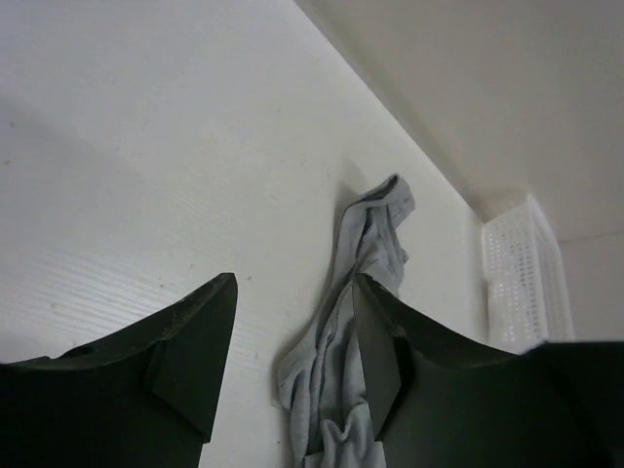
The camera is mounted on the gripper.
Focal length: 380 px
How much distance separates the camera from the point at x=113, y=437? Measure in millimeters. About 62 mm
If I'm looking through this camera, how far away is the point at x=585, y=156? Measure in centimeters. About 65.0 cm
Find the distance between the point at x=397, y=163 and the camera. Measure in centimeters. About 58.1 cm
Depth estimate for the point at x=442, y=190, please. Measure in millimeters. About 690 mm
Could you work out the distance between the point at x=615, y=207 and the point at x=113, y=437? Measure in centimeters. About 95.0 cm
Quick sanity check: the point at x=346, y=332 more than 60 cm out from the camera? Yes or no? No
